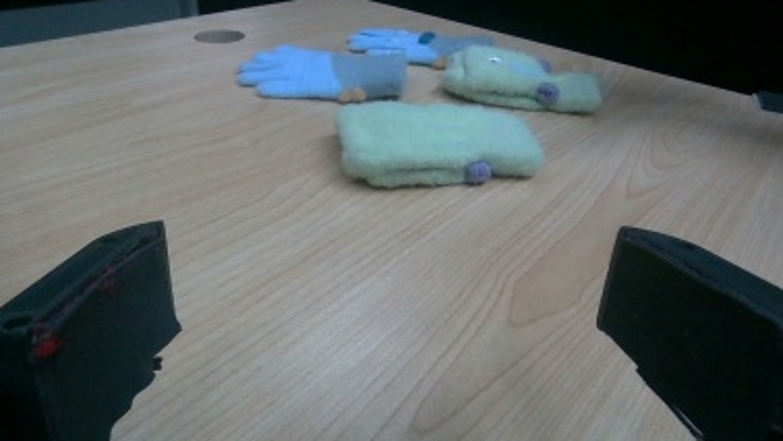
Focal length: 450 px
Please tell me the depth of the plain green mitten at (438, 141) as seen from the camera.
Answer: Estimated at 23.9 centimeters.
wondering how long the plain green mitten at (438, 141) is
Answer: I'd guess 10.7 centimeters.
